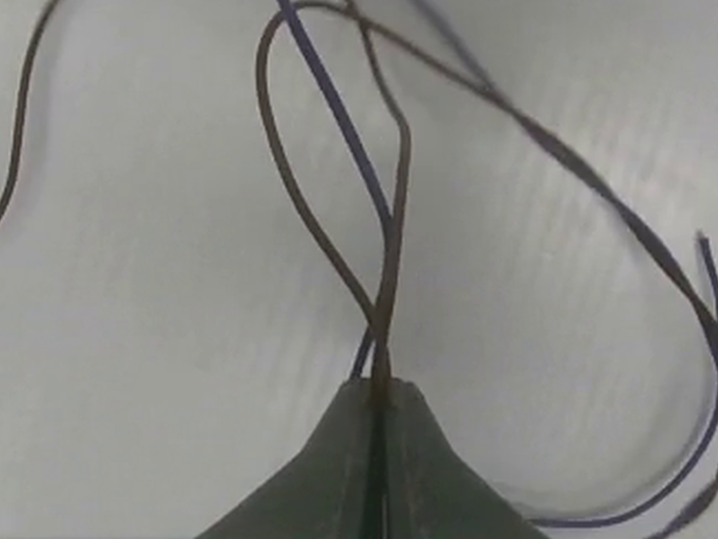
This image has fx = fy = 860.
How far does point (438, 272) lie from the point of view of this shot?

Around 21.0 cm.

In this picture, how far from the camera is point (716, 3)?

Point (716, 3) sits about 19.4 cm away.

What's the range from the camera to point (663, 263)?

Close to 20.5 cm.

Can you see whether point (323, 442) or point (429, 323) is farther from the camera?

My answer is point (429, 323).

